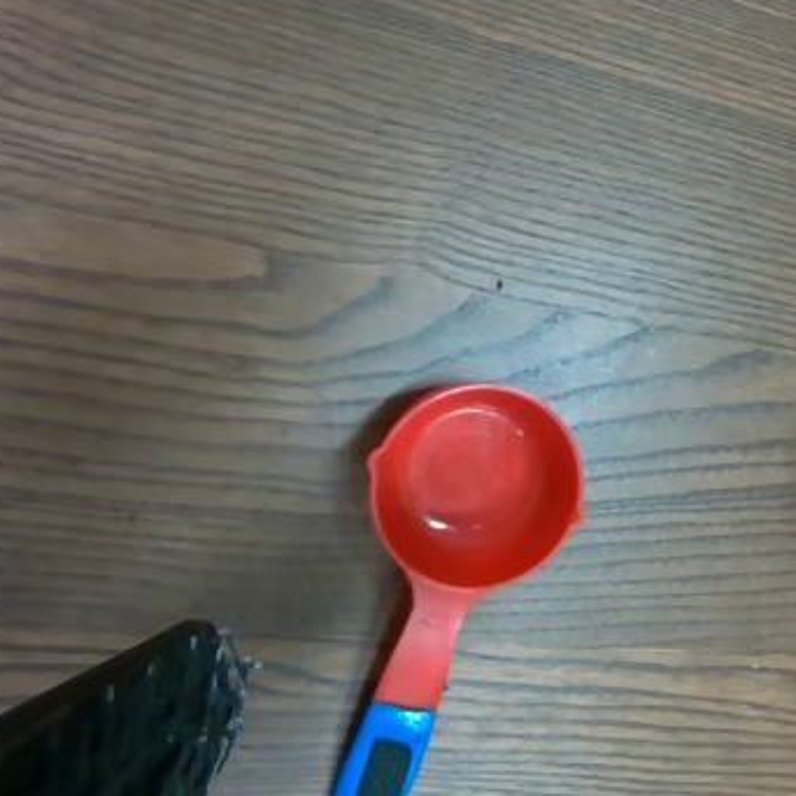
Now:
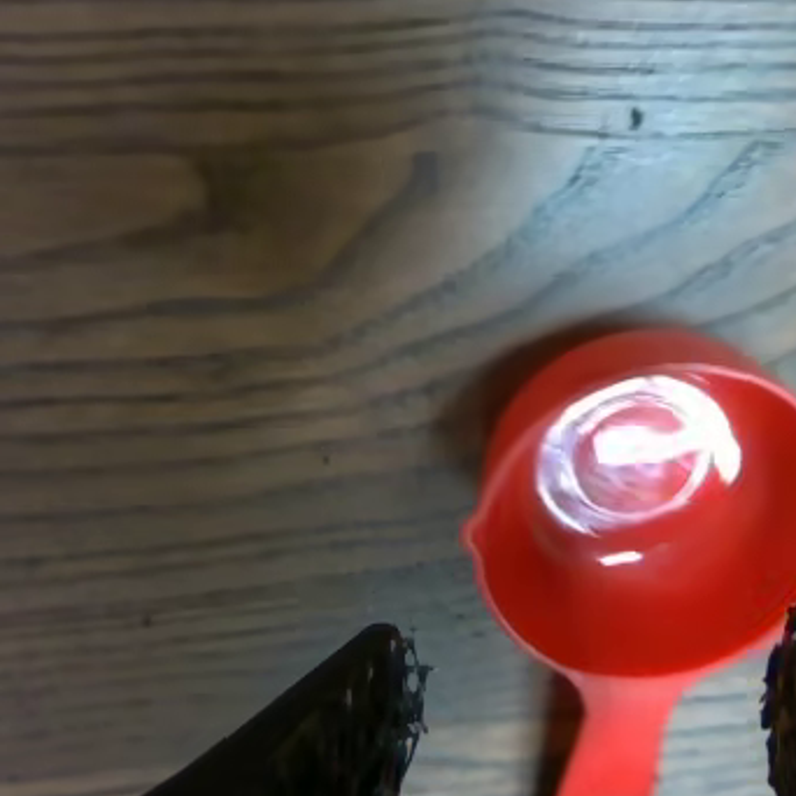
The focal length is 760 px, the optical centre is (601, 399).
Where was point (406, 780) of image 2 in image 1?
[266, 682]
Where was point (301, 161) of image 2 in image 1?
[322, 267]
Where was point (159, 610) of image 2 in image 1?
[142, 511]
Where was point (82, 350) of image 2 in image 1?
[164, 336]
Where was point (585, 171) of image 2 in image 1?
[468, 305]
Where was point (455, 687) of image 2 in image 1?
[318, 612]
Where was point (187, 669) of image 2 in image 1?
[144, 558]
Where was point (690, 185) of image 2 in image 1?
[523, 324]
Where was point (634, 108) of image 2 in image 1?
[499, 280]
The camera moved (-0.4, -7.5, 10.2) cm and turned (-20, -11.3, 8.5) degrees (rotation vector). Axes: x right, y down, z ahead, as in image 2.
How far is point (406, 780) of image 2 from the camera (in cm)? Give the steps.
Same point in image 1: (266, 682)
Lens distortion: small
With the camera's turn undone = (266, 682) rotated by (20, 11.3, -8.5) degrees = (470, 427)
Shift in y = 427 - 780 = -353 px
Pixels from centre = 427 - 399 = 28 px
Depth = (focal length * move down - pixels from centre * move ahead) / shift = (760 * (-7.5) - 28 * 10.2) / (-353) = (-5700 - 285.6) / (-353) = -5985.6 / (-353) = 17.0 cm
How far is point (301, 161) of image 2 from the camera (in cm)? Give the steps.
Same point in image 1: (322, 267)
Lens distortion: small
With the camera's turn undone = (322, 267) rotated by (20, 11.3, -8.5) degrees = (423, 17)
Shift in y = 17 - 161 = -144 px
Pixels from centre = 17 - 399 = -382 px
Depth = (focal length * move down - pixels from centre * move ahead) / shift = (760 * (-7.5) - (-382) * 10.2) / (-144) = (-5700 - (-3896.4)) / (-144) = -1803.6 / (-144) = 12.5 cm
